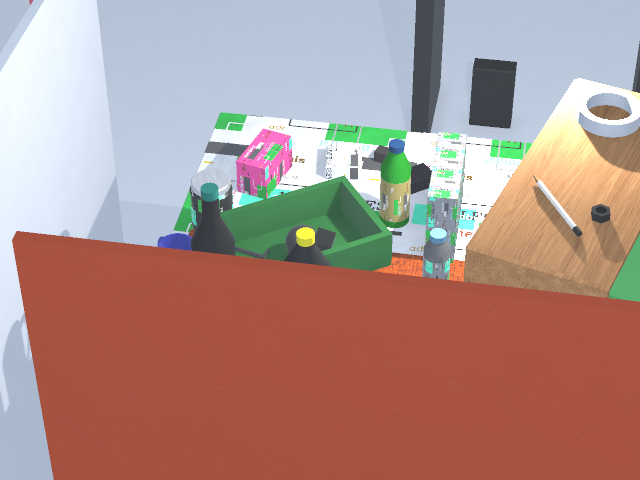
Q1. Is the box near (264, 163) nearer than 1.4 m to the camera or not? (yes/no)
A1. no

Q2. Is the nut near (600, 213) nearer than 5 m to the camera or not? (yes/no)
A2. yes

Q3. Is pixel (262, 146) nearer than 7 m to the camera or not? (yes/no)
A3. yes

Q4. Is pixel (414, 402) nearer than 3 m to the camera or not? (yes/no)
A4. yes

